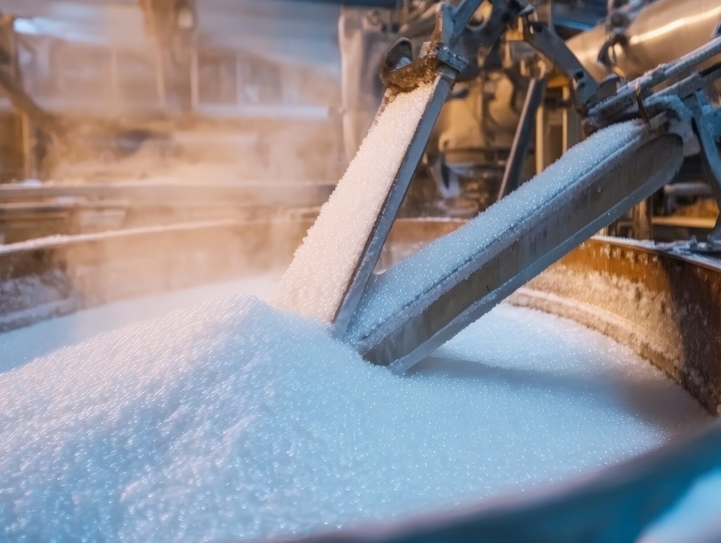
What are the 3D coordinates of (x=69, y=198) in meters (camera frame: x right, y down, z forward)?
(-1.89, -0.48, 4.03)

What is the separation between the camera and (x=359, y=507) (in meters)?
0.86

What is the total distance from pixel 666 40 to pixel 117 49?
5.66 metres

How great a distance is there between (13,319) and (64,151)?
5046 mm

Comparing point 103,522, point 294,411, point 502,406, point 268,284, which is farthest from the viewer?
point 268,284

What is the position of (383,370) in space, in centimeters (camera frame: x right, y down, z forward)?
(5, 22, 139)

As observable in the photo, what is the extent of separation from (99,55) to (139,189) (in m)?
3.70

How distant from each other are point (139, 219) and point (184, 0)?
8.87 ft

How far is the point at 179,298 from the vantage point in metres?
2.72

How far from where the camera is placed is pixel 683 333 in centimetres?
152

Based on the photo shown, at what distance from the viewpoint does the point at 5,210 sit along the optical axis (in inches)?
143

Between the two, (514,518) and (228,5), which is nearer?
(514,518)

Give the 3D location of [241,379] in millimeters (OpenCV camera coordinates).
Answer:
(-206, 184, 1093)

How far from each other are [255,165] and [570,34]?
378 centimetres

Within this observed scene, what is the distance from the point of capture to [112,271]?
8.54 ft

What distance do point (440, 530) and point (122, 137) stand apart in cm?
684

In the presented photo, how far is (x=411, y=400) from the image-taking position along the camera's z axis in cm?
128

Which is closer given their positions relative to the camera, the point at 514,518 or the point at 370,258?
the point at 514,518

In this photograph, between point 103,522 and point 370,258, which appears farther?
point 370,258

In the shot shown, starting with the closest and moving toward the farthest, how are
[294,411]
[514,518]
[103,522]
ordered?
[514,518] < [103,522] < [294,411]

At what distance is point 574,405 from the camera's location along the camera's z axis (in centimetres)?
135

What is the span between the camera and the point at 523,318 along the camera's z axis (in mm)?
2296

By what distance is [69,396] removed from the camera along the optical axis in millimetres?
1124
